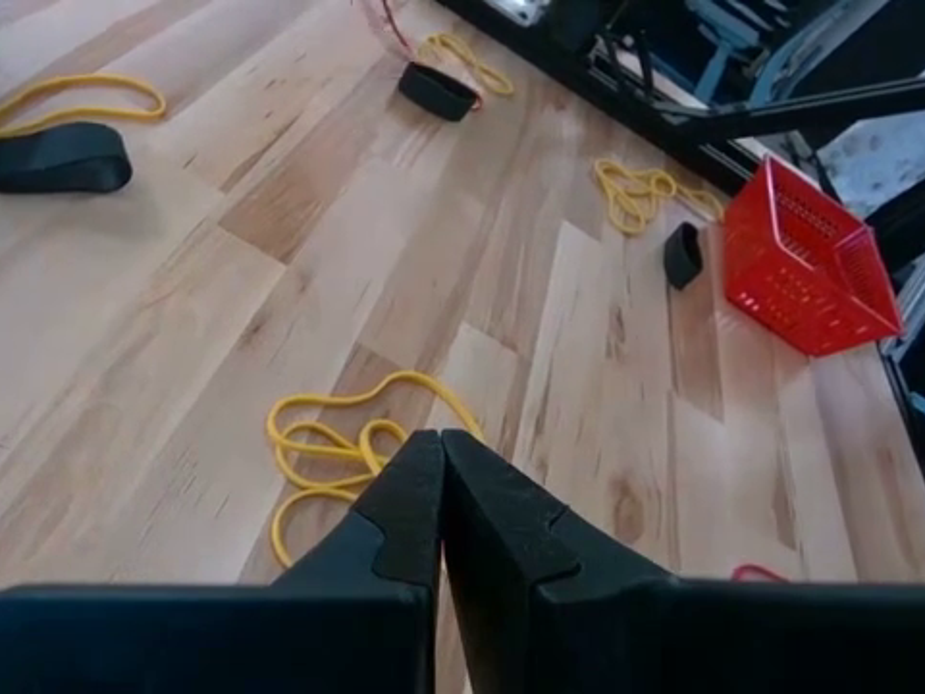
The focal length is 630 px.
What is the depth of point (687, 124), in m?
0.556
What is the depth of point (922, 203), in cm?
54.0
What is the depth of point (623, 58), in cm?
59.9
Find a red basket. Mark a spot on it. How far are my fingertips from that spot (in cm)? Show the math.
Where the fingertips would meet: at (445, 461), depth ≈ 11.0 cm
Red basket: at (804, 268), depth ≈ 41.8 cm
Forward = object depth − fingertip depth = 41.8 − 11.0 = 30.8 cm
Right of the fingertips ≈ 27.2 cm
Down from the fingertips ≈ -7.5 cm
Straight-line distance = √(forward² + right² + down²) = √(30.8² + 27.2² + (-7.5)²) = 41.8 cm
